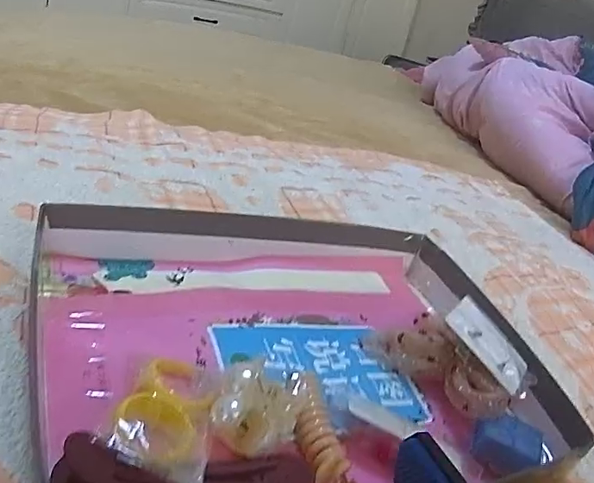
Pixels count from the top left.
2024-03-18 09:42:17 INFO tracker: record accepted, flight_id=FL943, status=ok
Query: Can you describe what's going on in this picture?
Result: An open, shallow box holding an assortment of small items, some in clear plastic, sits on a white and orange patterned cloth. Behind it is a tan surface, with pink clothing or a person dressed in pink at the upper right. White cabinets or drawers are visible in the background.
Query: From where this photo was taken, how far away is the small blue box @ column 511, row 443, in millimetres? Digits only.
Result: 265
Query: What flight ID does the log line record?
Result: FL943
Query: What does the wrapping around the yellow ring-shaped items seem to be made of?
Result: It looks like thin, clear plastic.
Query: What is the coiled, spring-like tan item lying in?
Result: It is lying in the open, shallow box.
